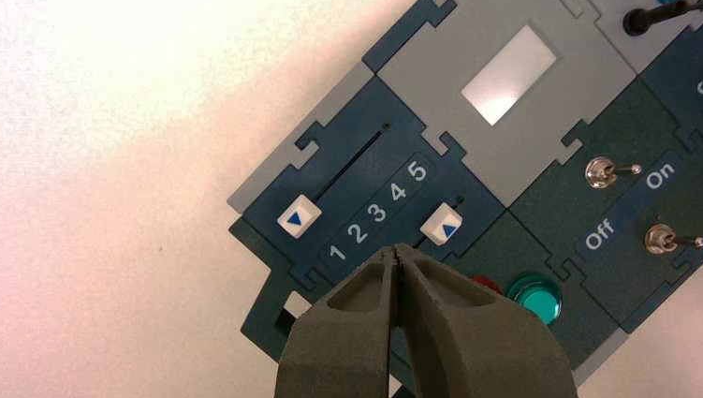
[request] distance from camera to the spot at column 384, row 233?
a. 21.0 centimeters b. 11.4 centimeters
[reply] a
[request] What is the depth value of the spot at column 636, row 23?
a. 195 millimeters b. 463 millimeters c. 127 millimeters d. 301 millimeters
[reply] a
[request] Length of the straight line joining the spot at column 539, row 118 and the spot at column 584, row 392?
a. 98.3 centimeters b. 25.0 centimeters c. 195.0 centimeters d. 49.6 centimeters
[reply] b
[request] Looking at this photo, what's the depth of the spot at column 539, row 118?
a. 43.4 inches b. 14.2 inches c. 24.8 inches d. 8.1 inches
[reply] d
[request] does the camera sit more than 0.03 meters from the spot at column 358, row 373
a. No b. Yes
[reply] b
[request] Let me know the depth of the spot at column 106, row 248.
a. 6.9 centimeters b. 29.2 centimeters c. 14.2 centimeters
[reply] b
